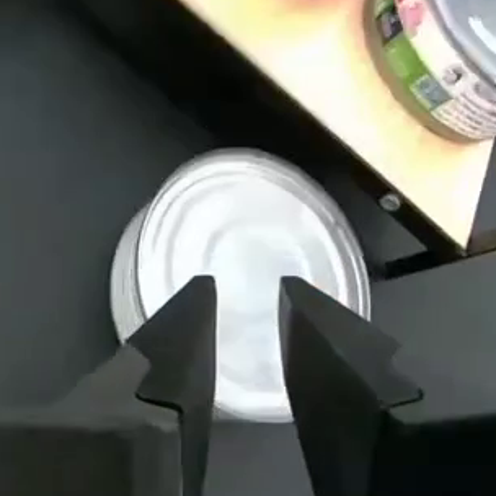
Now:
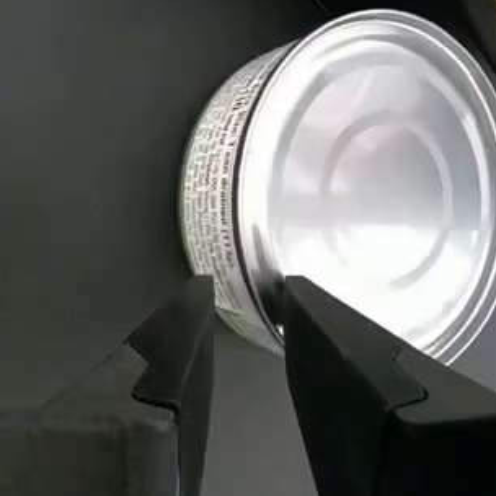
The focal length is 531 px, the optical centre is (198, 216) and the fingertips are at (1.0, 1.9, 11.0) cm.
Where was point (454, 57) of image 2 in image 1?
[282, 172]
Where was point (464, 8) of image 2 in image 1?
[297, 131]
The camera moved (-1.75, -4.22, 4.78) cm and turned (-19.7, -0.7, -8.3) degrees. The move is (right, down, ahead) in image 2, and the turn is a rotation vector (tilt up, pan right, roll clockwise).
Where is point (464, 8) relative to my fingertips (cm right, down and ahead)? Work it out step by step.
Same point in image 1: (297, 131)
Lens distortion: small
Without the rotation = (297, 131) rotated by (19.7, 0.7, 8.3) degrees = (343, -57)
Disparity in x = 343 - 464 = -121 px
Pixels from centre = 343 - 198 = 145 px
Depth = (focal length * move right - pixels from centre * move ahead) / disparity = (531 * (-1.75) - 145 * 4.78) / (-121) = (-929.25 - 693.1) / (-121) = -1622.35 / (-121) = 13.4 cm
Right of the camera = (x - centre x) * depth / focal length = (464 - 198) * 13.4 / 531 = 6.7 cm
Down from the camera = (y - centre y) * depth / focal length = (8 - 216) * 13.4 / 531 = -5.2 cm
Offset = (right, down, depth) - fingertips = (6.7, -5.2, 13.4) - (1.0, 1.9, 11.0) = (5.7, -7.1, 2.4) cm
Between the fingers? no
